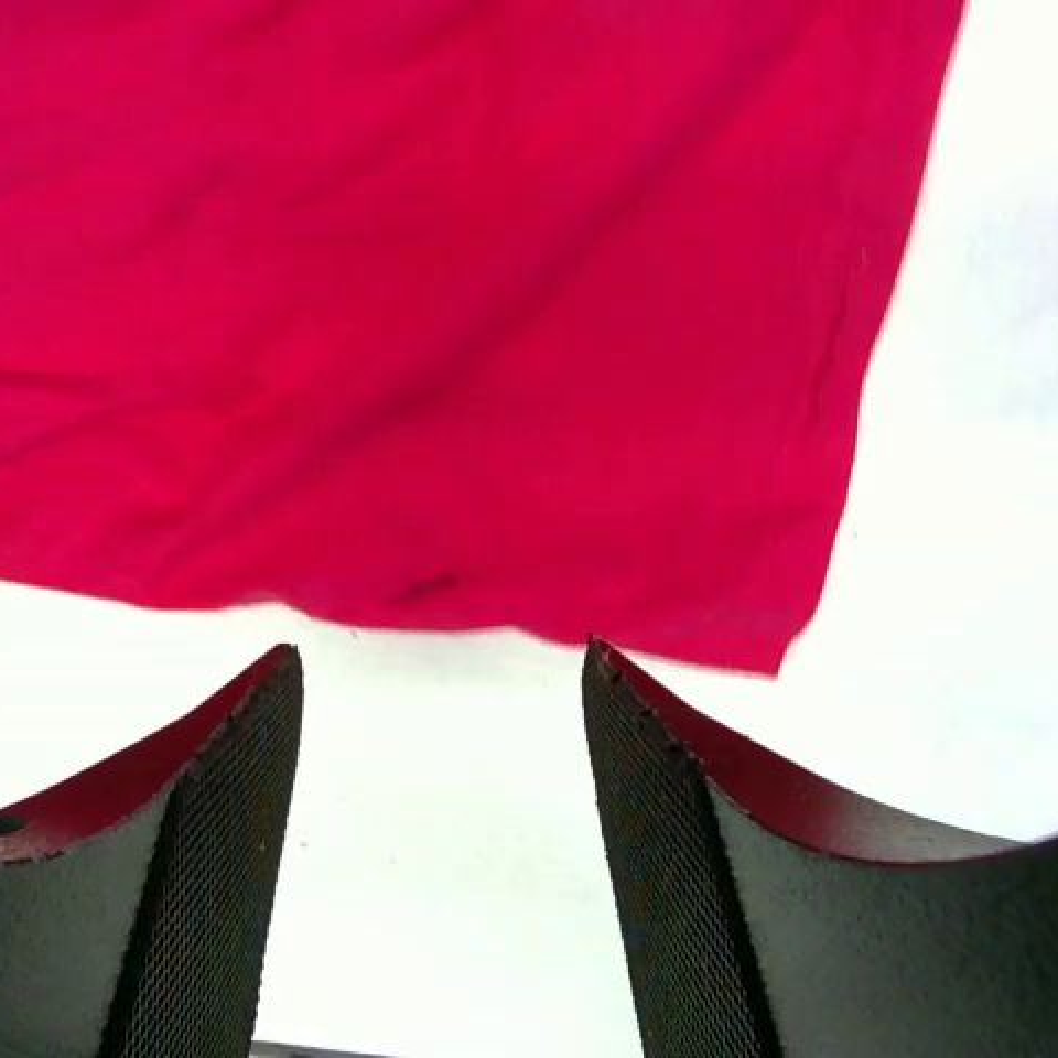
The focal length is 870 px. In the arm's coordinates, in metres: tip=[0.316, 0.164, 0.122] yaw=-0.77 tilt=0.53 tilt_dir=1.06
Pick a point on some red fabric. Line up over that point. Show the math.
Red fabric: pixel (397, 314)
Spot straight below the gripper: (505, 472)
Offset right in the picture ≈ -0.029 m
Offset up in the picture ≈ 0.044 m
Picture right, in the arm's axes = (cos(yaw), sin(yaw)) = (cos(-0.77), sin(-0.77)) = (0.718, -0.696)
Picture up, in the arm's axes = (-sin(yaw), cos(yaw)) = (0.696, 0.718)
Move = offset right × picture right + offset up × picture up = -0.029 × (0.718, -0.696) + 0.044 × (0.696, 0.718) = (0.010, 0.052) m
Goal = tip + move = (0.316, 0.164) + (0.010, 0.052) = (0.326, 0.216) m
Distance to move = √(0.010² + 0.052²) = 0.053 m
Lined up before moving (within 0.02 m)? 0.053 ≥ 0.02, so no
